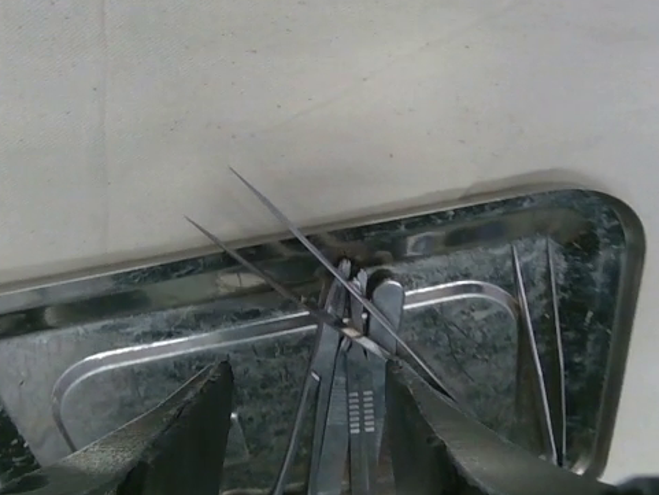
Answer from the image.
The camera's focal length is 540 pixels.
I want to know how far point (195, 211) is from the camera. Use centimetres.
16.1
So how far is point (91, 63) from point (104, 229)? Use centimetres.
4.6
Point (91, 63) is how far from the camera? Use centimetres.
14.0
please estimate depth for point (485, 39)
Use centimetres.
15.1
